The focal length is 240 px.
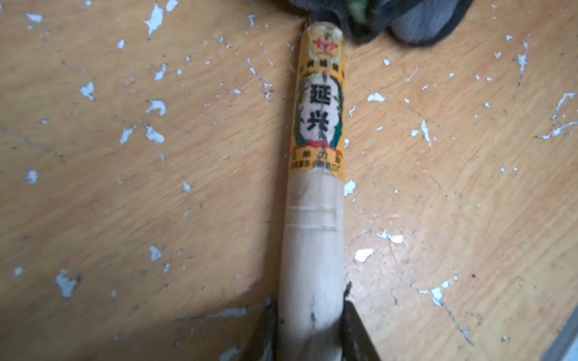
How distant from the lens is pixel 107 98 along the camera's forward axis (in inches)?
4.11

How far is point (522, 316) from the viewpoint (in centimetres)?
11.9

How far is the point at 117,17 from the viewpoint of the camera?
0.363 ft

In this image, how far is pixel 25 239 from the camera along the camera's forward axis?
0.092 m

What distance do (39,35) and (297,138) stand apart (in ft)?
0.364

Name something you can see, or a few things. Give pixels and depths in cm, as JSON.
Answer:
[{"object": "sickle", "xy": [315, 241], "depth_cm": 8.8}]

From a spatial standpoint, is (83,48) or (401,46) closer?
(83,48)

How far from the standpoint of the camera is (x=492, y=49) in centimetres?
14.7

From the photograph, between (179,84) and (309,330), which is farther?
(179,84)

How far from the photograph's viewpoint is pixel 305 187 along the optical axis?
9.3 cm

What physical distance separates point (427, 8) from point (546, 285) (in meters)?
0.151

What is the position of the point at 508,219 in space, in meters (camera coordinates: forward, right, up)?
(0.128, 0.121, -0.020)

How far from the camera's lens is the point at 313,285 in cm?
8.5

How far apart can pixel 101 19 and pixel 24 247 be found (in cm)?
8.9

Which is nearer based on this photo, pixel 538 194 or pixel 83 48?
pixel 83 48

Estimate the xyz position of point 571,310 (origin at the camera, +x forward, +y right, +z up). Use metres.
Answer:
(0.125, 0.155, -0.067)

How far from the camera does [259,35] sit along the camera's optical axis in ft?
0.395

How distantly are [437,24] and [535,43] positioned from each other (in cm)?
9.9
